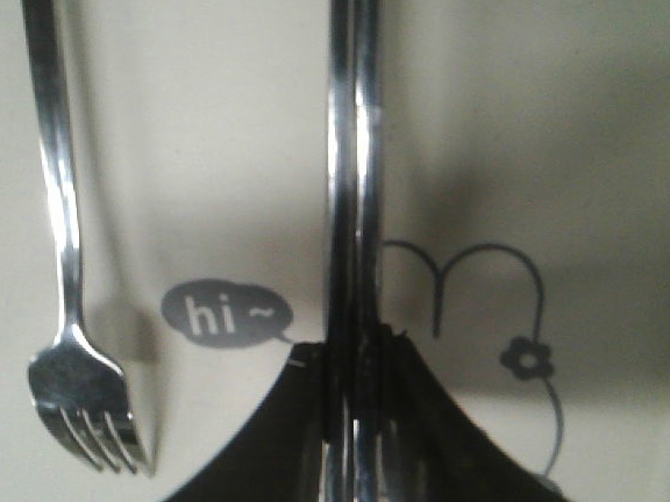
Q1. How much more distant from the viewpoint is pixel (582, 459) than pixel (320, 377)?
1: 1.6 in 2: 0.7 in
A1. 1

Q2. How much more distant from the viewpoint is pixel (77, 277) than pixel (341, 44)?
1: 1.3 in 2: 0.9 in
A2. 2

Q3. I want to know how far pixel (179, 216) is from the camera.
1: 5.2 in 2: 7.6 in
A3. 1

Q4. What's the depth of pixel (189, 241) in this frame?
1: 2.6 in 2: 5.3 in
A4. 2

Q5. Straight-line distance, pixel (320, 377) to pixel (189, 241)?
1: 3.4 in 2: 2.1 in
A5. 2

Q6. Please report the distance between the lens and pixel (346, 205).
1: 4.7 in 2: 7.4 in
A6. 1

